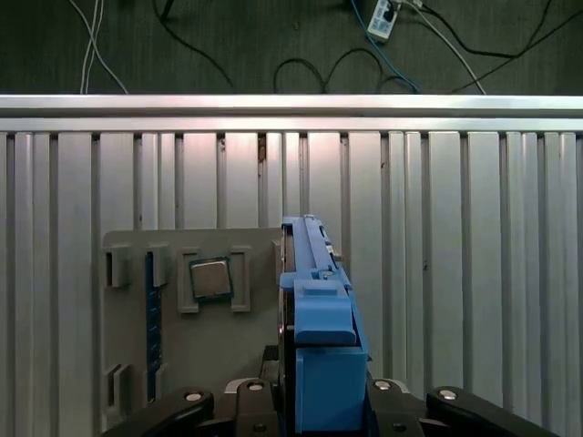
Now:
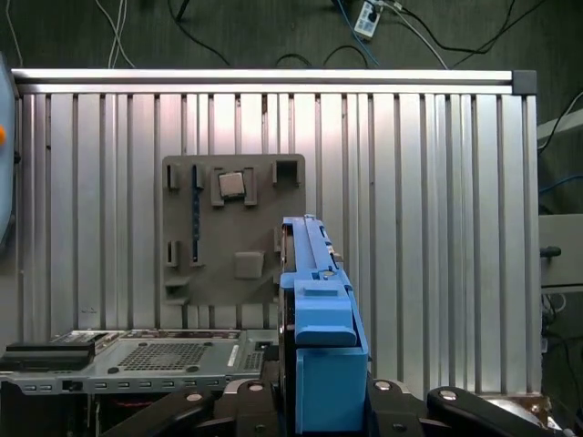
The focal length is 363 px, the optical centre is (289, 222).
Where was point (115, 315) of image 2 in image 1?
out of view
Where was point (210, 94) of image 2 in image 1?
[178, 133]
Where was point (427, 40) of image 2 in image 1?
[451, 43]
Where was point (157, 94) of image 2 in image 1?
[95, 133]
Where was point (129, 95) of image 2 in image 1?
[53, 135]
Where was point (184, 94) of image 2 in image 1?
[138, 133]
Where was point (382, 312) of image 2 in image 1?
out of view
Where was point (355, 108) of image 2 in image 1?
[402, 155]
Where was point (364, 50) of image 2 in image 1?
[380, 54]
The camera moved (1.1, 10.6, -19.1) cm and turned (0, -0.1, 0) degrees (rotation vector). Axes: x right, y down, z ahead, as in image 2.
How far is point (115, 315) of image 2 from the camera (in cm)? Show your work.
Match in image 1: out of view, so can't triangulate
Estimated depth ≈ 52.7 cm
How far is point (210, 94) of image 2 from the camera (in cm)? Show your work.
Match in image 1: (178, 133)
Lens distortion: small
Corrected for the turn = (178, 133) rotated by (0, 0.1, 0) degrees = (179, 133)
Disparity in y = 133 - 94 = 39 px
Pixels from centre = 133 - 222 = -89 px
Depth = (focal length · move down - pixels from centre · move ahead) / disparity = (363 · 10.6 - (-89) · (-19.1)) / 39 = (3847.8 - 1699.9) / 39 = 2147.9 / 39 = 55.1 cm
